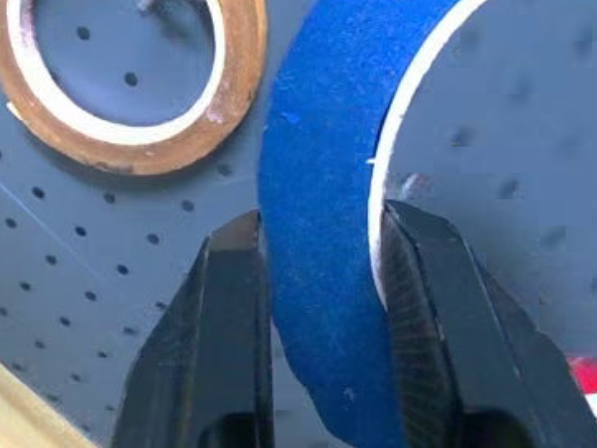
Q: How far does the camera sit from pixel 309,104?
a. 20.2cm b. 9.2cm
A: b
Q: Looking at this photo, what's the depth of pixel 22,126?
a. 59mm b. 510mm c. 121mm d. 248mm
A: d
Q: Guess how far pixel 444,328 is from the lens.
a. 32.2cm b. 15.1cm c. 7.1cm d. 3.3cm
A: c
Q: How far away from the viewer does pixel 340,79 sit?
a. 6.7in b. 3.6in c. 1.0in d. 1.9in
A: b
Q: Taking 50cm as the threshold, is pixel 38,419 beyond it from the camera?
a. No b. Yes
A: a
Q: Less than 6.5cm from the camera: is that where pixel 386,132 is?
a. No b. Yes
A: a
